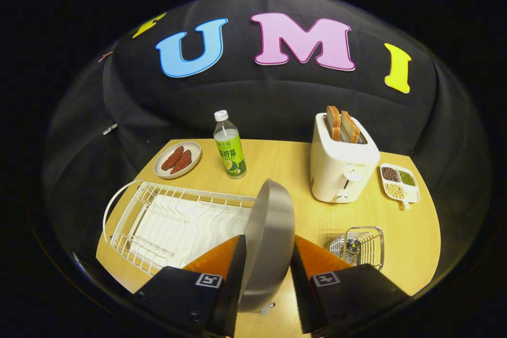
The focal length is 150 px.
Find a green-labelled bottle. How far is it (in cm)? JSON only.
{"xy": [230, 145], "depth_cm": 33.6}
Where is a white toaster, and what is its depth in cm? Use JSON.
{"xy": [341, 162], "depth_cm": 24.5}
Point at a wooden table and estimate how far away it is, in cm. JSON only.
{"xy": [292, 159], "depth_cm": 47.9}
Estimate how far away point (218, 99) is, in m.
0.487
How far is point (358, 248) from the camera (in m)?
0.235
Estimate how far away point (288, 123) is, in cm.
55.2
